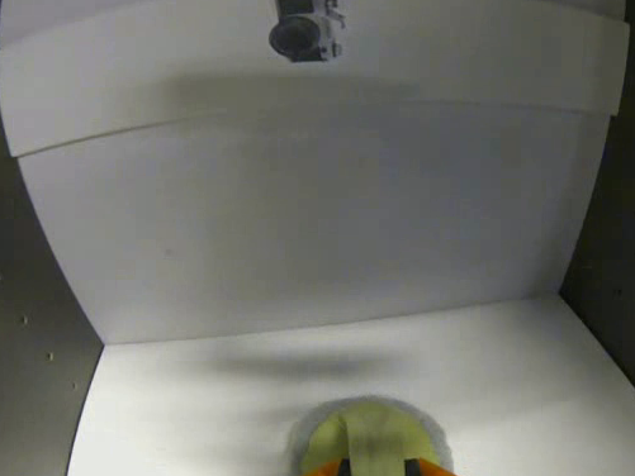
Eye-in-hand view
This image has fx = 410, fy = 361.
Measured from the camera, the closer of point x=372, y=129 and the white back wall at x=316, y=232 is point x=372, y=129.
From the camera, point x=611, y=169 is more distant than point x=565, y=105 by 2.8 cm.
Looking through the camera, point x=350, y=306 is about 27.1 cm away.
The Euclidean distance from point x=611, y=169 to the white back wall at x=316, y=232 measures 19.9 cm.
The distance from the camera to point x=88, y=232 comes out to 22.1 cm.
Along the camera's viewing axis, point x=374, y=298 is 26.7 cm out.
